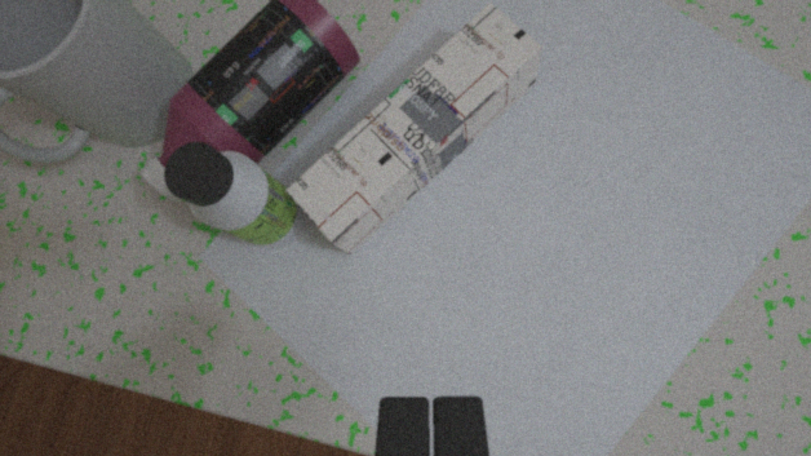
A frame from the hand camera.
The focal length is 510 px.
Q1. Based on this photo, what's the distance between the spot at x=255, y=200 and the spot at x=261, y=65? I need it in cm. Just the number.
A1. 8.6

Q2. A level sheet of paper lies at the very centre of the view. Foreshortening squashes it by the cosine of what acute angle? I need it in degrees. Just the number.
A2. 15

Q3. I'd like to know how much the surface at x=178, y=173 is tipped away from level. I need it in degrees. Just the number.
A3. 0

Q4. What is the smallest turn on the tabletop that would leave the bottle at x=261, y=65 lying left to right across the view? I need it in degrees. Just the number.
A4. 45

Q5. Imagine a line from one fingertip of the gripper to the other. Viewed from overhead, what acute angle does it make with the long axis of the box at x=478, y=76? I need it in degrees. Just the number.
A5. 42

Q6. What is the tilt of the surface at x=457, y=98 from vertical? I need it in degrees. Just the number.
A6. 90

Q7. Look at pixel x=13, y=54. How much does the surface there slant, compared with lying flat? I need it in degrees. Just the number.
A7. 89

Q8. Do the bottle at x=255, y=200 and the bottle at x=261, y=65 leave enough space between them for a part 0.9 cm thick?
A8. No.

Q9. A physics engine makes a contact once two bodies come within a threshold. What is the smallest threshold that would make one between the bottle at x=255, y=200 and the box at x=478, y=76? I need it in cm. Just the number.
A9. 0.5

